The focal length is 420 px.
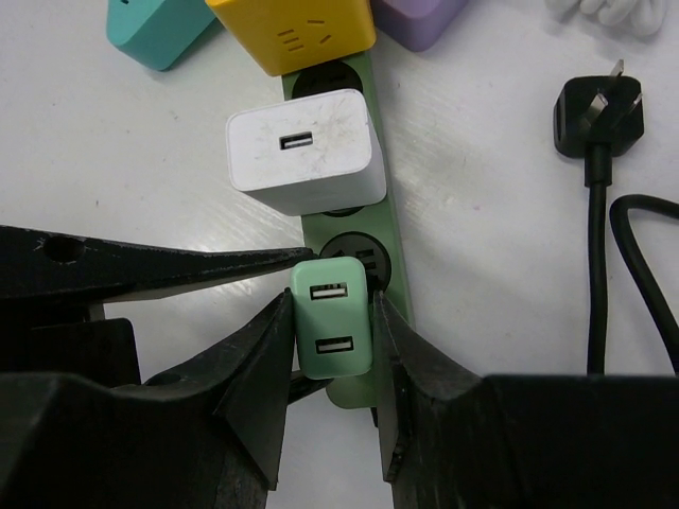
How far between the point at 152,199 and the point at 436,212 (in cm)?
17.6

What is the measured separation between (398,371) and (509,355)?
6.02 inches

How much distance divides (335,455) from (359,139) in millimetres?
113

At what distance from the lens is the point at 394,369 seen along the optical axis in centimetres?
8.2

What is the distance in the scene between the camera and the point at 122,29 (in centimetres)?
23.7

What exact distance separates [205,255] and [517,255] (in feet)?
0.51

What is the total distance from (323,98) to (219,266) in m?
0.07

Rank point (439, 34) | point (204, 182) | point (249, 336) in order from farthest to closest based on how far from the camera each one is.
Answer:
point (204, 182) > point (439, 34) > point (249, 336)

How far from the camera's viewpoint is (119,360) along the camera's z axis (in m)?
0.16

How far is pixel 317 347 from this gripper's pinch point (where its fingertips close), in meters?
0.05

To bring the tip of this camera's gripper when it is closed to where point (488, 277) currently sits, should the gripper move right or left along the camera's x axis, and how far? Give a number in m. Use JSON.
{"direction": "right", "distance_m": 0.078}

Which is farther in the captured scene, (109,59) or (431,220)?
(109,59)

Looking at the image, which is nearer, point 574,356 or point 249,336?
point 249,336

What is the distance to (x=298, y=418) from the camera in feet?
0.21

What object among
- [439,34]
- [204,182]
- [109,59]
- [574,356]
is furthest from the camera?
[109,59]

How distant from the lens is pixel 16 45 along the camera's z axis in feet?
0.97

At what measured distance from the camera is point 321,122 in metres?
0.15

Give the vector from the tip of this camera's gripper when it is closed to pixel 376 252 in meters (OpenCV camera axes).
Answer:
(0.019, -0.018, 0.050)

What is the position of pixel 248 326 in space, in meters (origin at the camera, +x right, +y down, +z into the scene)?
(-0.026, 0.019, 0.110)

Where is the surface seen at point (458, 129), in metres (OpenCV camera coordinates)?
(0.060, -0.066, 0.225)

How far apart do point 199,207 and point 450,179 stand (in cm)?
14.9

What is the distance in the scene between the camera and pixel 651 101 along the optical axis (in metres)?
0.21

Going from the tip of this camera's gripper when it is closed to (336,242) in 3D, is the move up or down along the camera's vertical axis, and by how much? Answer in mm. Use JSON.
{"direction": "up", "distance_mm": 23}

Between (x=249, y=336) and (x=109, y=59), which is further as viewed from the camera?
(x=109, y=59)

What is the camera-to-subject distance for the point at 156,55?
250 millimetres

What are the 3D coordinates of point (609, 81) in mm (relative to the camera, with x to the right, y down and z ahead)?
(123, -81, 194)

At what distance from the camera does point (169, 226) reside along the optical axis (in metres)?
0.26
